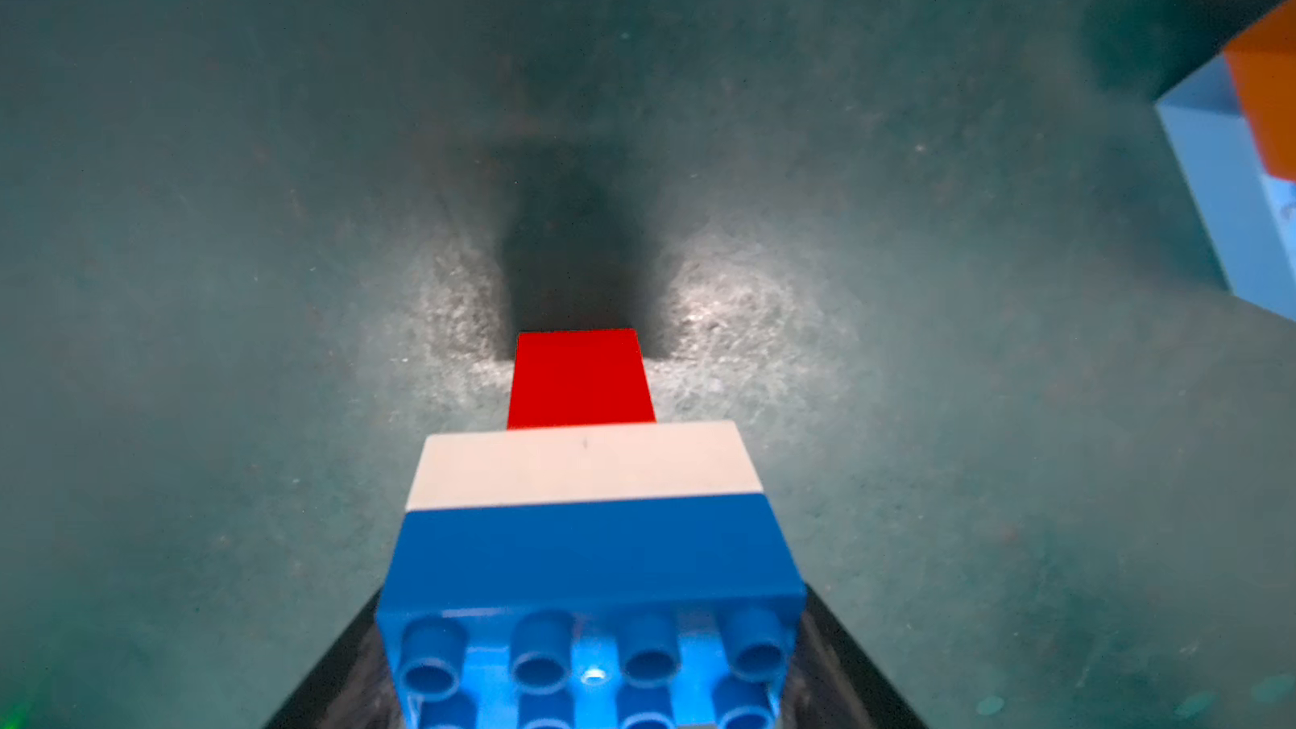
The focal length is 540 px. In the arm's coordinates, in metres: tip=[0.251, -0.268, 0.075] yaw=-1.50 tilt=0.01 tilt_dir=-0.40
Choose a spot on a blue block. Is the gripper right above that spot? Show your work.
Blue block: at (573, 618)
Where the gripper would land: (587, 628)
Offset right in the image ≈ -0.002 m
Offset up in the image ≈ 0.019 m
Image right, in the arm's axes = (cos(yaw), sin(yaw)) = (cos(-1.50), sin(-1.50)) = (0.071, -0.997)
Image up, in the arm's axes = (-sin(yaw), cos(yaw)) = (0.997, 0.071)
Move = offset right * image right + offset up * image up = -0.002 * (0.071, -0.997) + 0.019 * (0.997, 0.071) = (0.019, 0.003) m
Goal = tip + move = (0.251, -0.268) + (0.019, 0.003) = (0.270, -0.265) m
Distance to move = sqrt(0.019^2 + 0.003^2) = 0.019 m
Lined up (within 0.02 m)? 0.019 < 0.02, so yes
